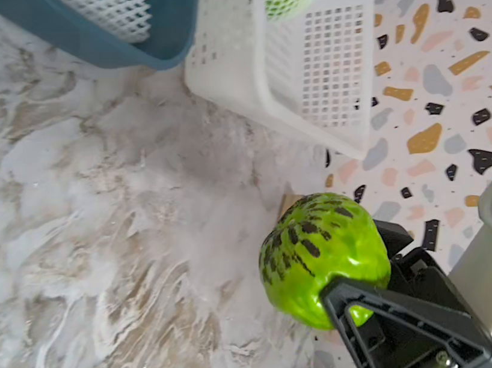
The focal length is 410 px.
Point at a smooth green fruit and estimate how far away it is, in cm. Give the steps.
Position in the image: (325, 242)
Edges: (269, 300), (372, 219)
Span in pixels = √((372 - 269)² + (300 - 219)²) = 131 px
Real span ≈ 6.9 cm
Distance = focal length · real span / span in pixels = 410 · 6.9 / 131 = 21.6 cm
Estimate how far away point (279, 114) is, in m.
0.337
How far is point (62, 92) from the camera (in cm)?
29.0
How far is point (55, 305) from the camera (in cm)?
29.0
